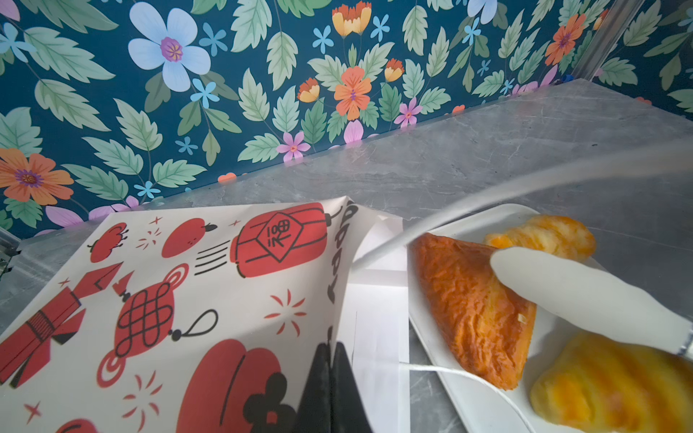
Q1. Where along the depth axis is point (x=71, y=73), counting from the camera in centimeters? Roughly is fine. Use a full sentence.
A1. Measured from the camera, point (x=71, y=73) is 29 cm away.

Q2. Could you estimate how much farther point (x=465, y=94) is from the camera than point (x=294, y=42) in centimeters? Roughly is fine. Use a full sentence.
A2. With point (x=294, y=42) set to zero depth, point (x=465, y=94) sits at 17 cm.

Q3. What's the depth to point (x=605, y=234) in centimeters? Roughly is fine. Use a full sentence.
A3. From the lens, point (x=605, y=234) is about 31 cm away.

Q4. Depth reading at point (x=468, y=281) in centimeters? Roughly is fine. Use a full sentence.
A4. The depth of point (x=468, y=281) is 22 cm.

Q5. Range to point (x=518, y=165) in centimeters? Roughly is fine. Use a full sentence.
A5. Point (x=518, y=165) has a depth from the camera of 39 cm.

